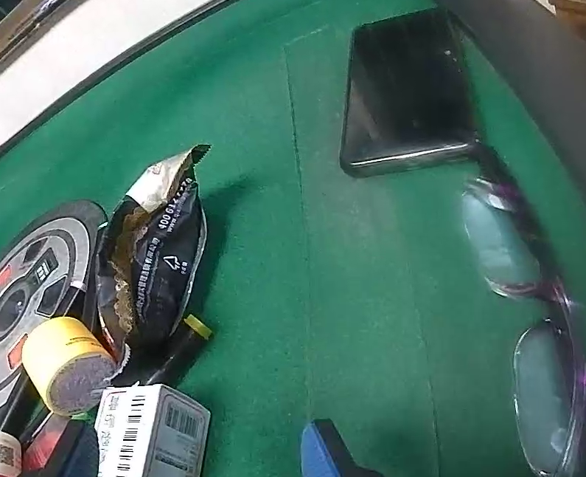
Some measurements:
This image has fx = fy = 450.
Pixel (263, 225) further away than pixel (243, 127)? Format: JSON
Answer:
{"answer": false}
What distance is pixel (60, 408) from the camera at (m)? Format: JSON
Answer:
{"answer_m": 0.179}
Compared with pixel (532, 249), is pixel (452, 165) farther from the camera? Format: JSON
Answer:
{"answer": true}
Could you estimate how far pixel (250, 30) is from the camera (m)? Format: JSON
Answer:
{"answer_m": 0.434}
